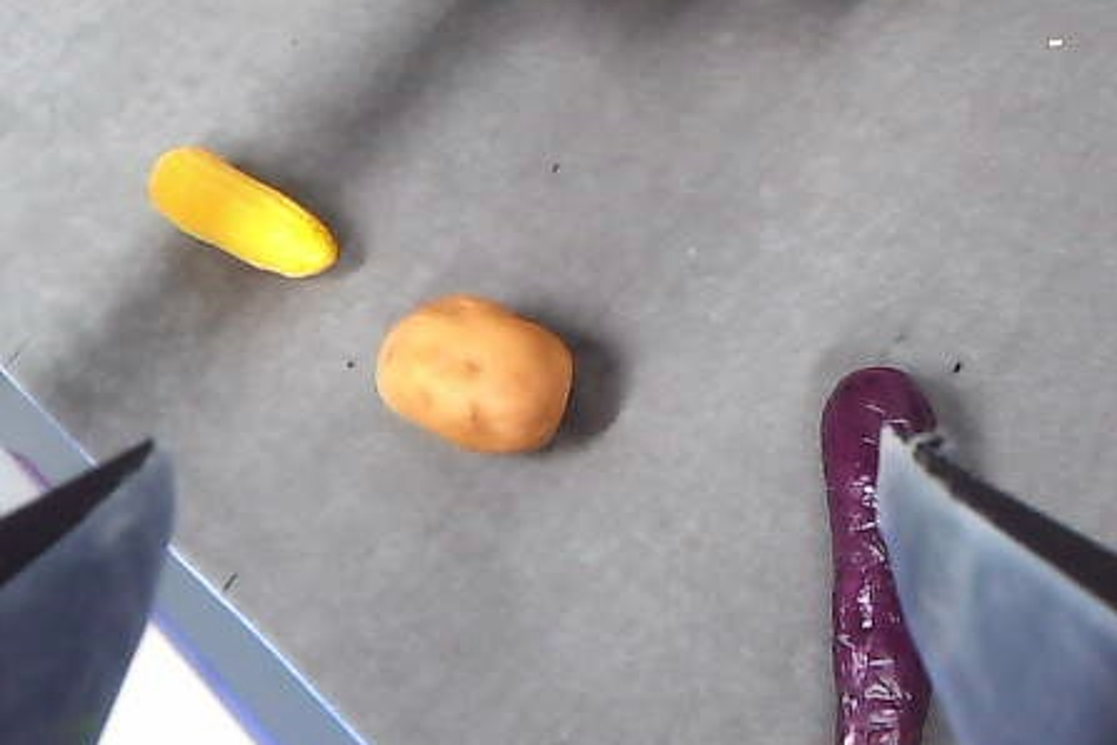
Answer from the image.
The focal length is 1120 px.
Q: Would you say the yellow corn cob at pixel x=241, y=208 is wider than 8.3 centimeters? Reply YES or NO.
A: NO
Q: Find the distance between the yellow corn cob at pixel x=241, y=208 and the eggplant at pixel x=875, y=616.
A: around 36.3 centimeters
